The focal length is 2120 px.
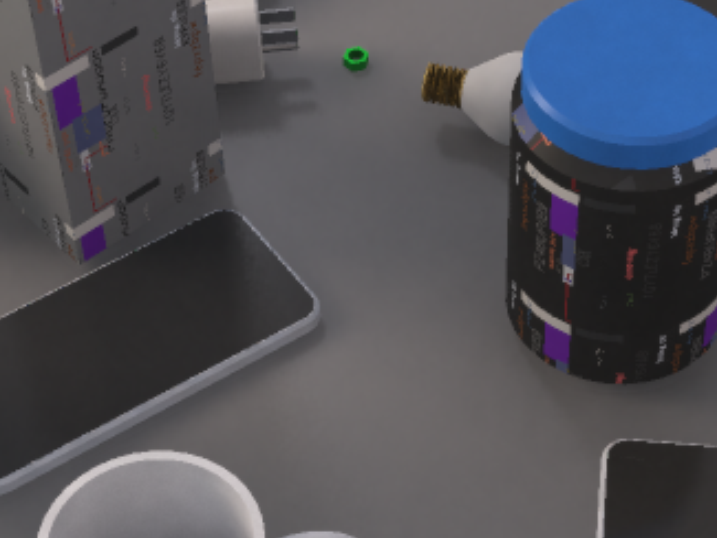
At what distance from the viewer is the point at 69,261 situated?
2.739 feet

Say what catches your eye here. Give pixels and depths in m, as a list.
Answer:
- jar [625, 186]: 0.701 m

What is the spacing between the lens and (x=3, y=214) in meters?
0.853

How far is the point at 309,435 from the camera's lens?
77.4 centimetres

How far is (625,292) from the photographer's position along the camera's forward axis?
0.739 metres

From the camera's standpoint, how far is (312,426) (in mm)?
777

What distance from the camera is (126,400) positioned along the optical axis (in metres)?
0.777

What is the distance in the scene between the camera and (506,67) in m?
0.846

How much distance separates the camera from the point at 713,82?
27.77 inches
